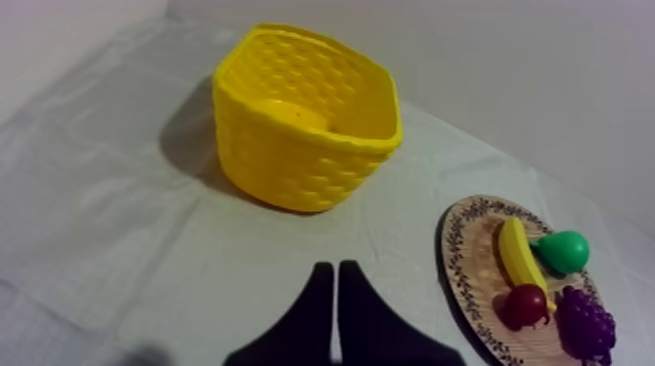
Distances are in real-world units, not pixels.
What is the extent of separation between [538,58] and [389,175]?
0.395 m

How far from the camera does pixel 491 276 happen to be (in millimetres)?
430

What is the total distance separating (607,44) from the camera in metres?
0.548

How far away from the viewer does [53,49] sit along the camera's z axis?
40.5 cm

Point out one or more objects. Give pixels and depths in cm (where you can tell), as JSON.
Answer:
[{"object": "basket", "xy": [301, 117]}, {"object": "board", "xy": [469, 264], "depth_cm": 42.6}]

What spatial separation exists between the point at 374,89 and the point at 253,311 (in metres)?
0.312

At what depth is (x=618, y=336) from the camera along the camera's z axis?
414 millimetres

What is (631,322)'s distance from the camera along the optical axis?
44.5 cm

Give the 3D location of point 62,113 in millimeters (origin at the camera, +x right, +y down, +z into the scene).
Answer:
(-336, -93, 387)

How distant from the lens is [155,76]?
0.504 metres

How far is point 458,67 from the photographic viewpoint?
0.642 meters

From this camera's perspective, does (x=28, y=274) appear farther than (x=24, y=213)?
No

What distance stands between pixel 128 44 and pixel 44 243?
16.45 inches

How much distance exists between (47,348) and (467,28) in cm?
72.6

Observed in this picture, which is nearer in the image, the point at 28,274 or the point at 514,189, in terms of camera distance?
the point at 28,274

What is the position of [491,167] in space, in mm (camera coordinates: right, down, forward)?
(304, -34, 650)

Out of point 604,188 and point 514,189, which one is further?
point 604,188

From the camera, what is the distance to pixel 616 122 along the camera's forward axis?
25.13 inches
